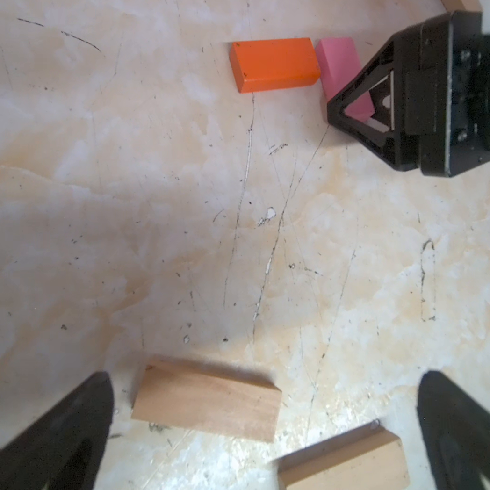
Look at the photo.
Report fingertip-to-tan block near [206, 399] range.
About 8.6 cm from the tan block near [206, 399].
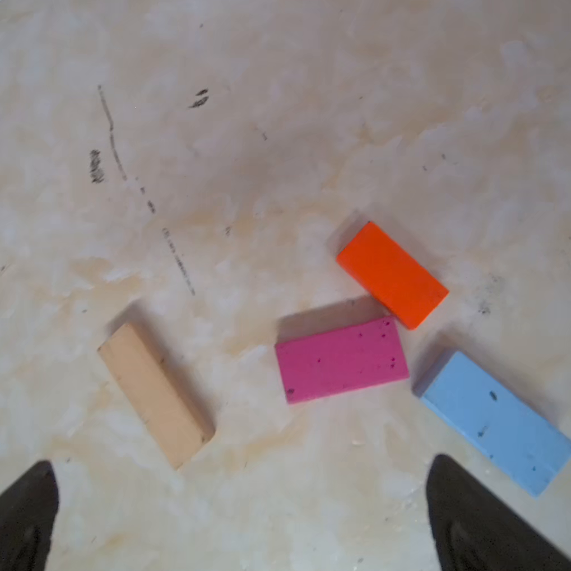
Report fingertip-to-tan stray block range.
About 11.6 cm from the tan stray block.
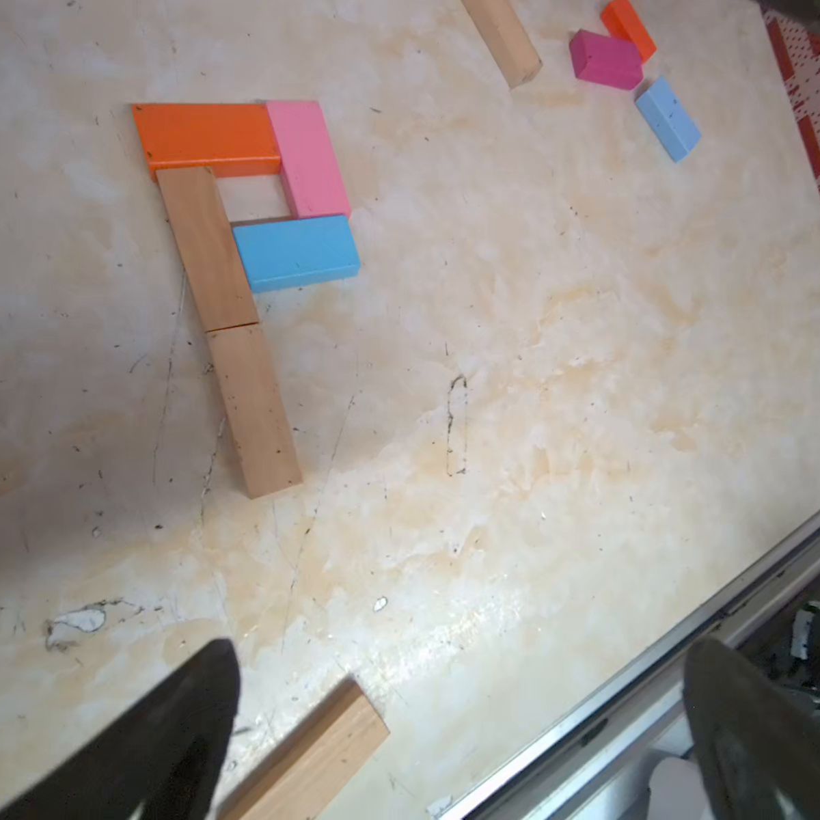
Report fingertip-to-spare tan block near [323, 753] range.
About 16.2 cm from the spare tan block near [323, 753].
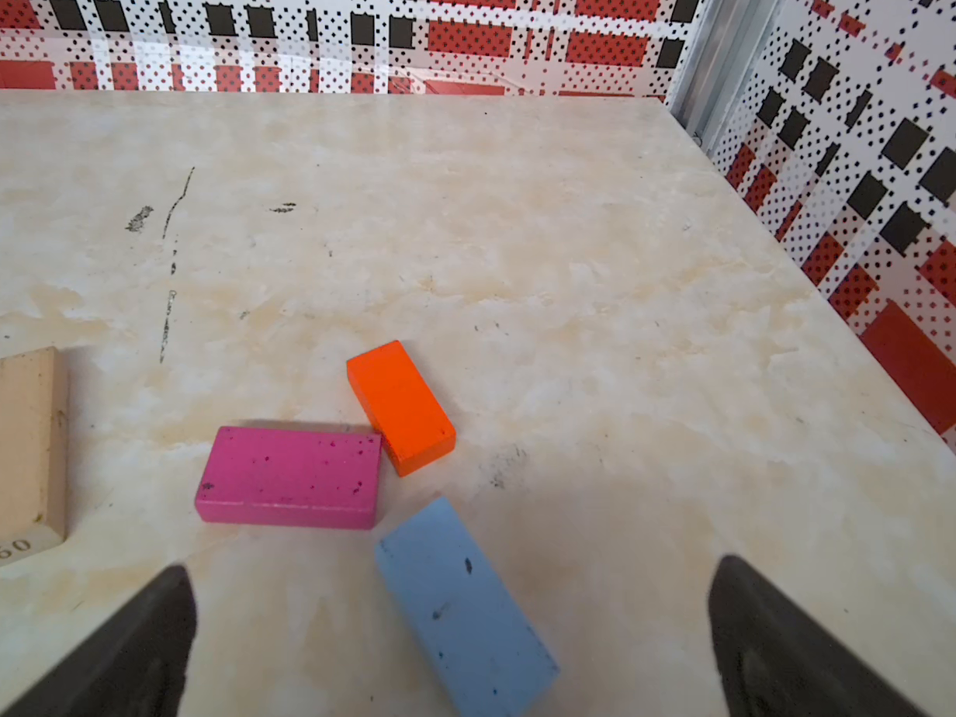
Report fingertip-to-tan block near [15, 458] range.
About 16.9 cm from the tan block near [15, 458].
